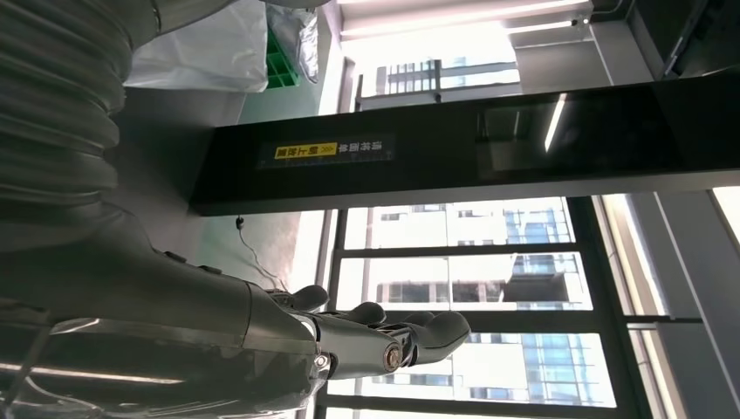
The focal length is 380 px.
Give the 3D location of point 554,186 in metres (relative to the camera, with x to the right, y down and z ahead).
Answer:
(0.228, -0.034, 0.459)

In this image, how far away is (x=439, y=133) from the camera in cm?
51.8

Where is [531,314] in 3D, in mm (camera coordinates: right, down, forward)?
(1358, 839, 3123)

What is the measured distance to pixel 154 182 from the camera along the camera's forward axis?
1.577ft

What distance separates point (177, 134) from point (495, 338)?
10.097 feet

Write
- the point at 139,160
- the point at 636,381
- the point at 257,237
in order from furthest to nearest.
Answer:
the point at 636,381
the point at 257,237
the point at 139,160

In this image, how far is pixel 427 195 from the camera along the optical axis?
49.3 cm

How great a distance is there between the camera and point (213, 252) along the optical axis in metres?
0.62

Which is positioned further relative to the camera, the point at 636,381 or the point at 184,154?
the point at 636,381

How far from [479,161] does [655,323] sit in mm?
3324

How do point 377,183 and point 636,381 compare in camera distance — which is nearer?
point 377,183

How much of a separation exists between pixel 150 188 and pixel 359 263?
3261mm

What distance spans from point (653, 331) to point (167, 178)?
3578mm

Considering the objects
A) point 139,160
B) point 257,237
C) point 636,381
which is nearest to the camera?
point 139,160

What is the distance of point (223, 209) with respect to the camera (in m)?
0.55

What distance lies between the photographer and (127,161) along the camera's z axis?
439mm

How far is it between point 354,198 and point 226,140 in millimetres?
247

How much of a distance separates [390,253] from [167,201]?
324.4 cm

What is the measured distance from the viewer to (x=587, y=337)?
9.678ft

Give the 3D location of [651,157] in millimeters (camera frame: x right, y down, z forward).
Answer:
(335, -67, 441)

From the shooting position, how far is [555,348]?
295.2 centimetres

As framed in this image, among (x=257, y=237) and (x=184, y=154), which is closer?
(x=184, y=154)

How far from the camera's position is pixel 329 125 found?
1.864 feet
